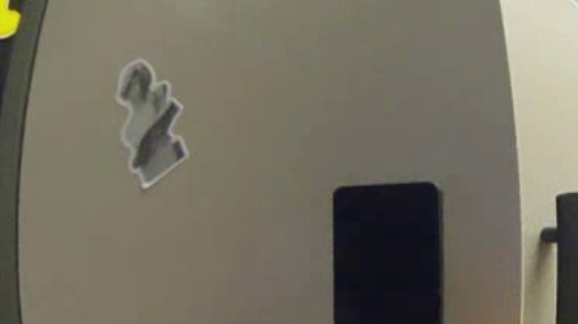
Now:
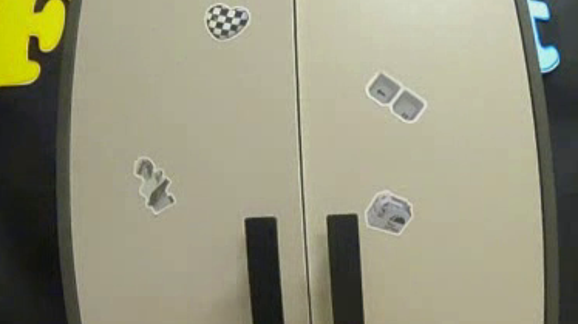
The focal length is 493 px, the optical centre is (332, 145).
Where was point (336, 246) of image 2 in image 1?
[569, 257]
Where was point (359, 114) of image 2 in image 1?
[561, 25]
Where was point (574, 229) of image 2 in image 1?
out of view
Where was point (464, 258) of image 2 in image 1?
out of view
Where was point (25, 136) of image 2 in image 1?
out of view
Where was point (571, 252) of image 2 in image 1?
out of view
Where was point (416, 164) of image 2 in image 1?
out of view
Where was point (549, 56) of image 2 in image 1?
out of view
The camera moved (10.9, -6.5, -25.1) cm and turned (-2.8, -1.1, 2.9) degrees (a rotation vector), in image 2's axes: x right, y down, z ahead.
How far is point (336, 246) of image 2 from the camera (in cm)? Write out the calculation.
Same point in image 1: (569, 257)
Lens distortion: too large to triangulate
Estimated depth ≈ 45.1 cm
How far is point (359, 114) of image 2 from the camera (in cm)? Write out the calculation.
Same point in image 1: (561, 25)
Lens distortion: too large to triangulate
Estimated depth ≈ 50.9 cm
